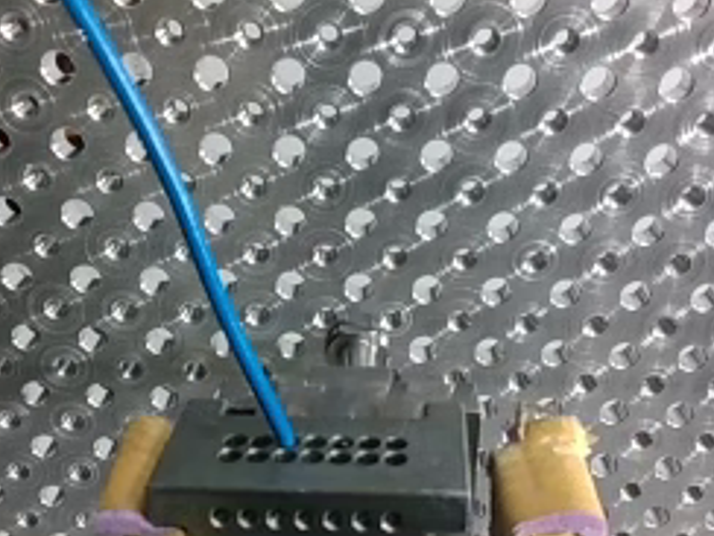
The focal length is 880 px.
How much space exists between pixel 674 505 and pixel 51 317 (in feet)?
0.68

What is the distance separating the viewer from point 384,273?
255mm

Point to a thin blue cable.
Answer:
[159, 168]

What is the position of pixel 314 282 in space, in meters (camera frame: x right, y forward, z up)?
(-0.012, 0.256, -0.004)

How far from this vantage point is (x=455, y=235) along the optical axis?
25.0 cm

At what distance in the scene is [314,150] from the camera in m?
0.24

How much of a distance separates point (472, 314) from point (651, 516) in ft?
0.32

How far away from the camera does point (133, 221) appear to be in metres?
0.25

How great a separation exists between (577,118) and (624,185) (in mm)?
24

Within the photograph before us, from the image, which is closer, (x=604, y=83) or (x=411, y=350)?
(x=604, y=83)

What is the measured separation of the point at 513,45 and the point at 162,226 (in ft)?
0.35

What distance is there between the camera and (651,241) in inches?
9.86

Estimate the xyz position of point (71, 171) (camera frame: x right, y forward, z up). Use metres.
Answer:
(-0.079, 0.244, 0.026)

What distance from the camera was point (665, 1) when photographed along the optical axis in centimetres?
22.5

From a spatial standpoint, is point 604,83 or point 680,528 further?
point 680,528

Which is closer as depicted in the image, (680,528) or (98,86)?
(98,86)

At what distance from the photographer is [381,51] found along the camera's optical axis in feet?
0.76

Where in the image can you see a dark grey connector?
(305, 475)

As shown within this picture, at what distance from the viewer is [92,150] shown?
0.793 ft
